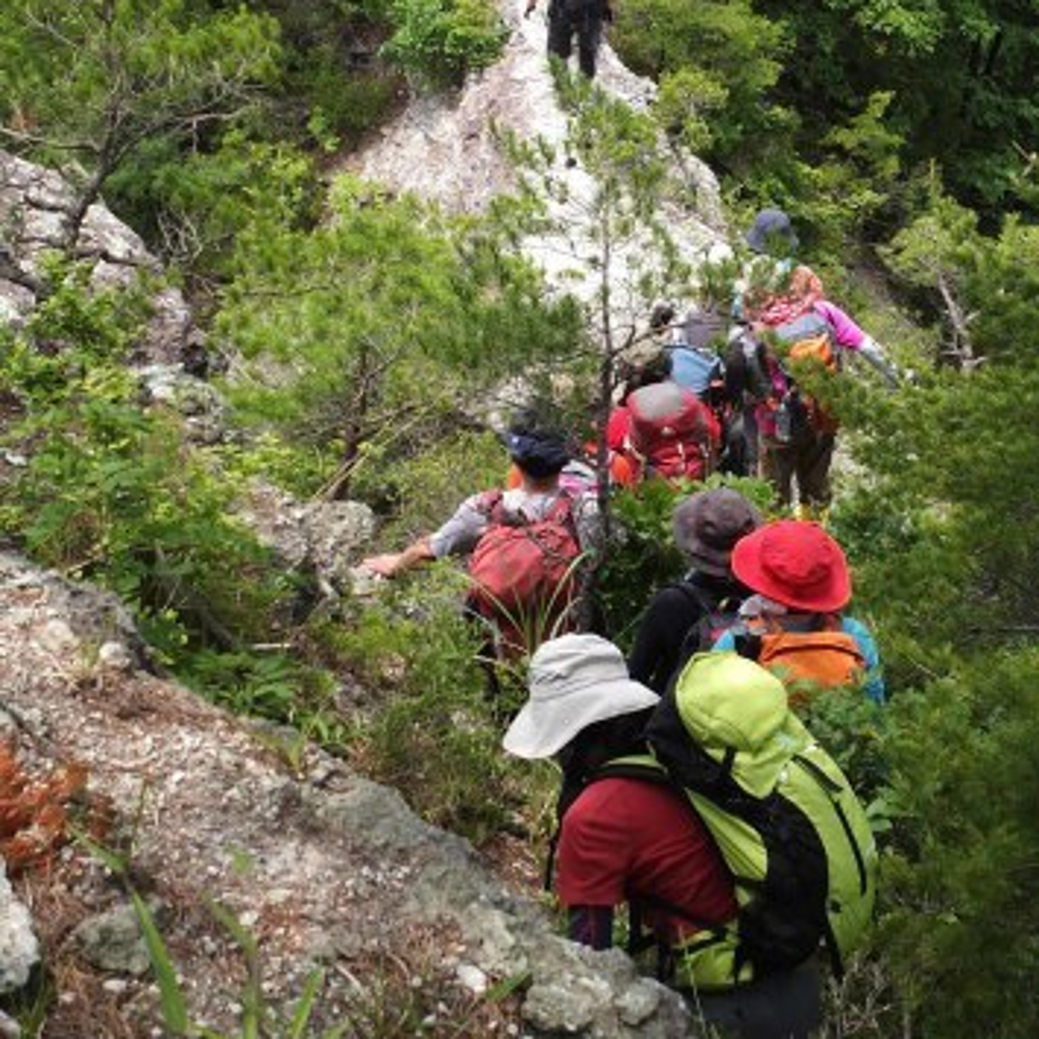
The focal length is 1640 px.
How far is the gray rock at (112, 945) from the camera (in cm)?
294.7
